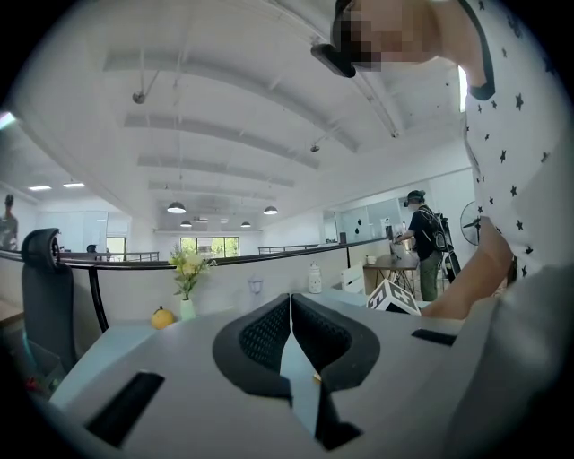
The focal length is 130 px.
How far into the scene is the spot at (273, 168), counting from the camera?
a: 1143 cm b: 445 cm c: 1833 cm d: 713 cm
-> b
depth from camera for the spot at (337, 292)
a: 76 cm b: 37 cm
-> a
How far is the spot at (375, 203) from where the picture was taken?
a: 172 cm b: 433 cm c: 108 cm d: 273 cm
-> b
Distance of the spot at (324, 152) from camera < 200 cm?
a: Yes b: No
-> b
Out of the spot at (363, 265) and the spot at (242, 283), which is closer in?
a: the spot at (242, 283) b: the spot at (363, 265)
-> a
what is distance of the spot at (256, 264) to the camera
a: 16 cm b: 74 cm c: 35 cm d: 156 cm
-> b
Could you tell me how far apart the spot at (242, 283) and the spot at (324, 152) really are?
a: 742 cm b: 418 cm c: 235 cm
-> b
